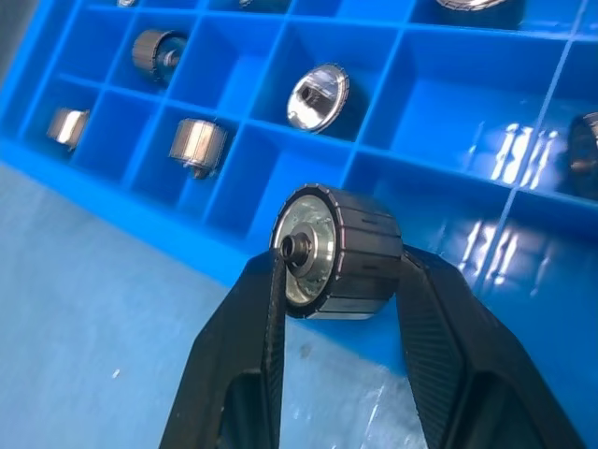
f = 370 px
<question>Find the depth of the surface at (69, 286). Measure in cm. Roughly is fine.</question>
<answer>26 cm.</answer>
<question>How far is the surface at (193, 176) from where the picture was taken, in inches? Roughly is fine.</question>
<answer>7 in.</answer>
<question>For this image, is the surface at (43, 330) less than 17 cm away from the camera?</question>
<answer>No.</answer>
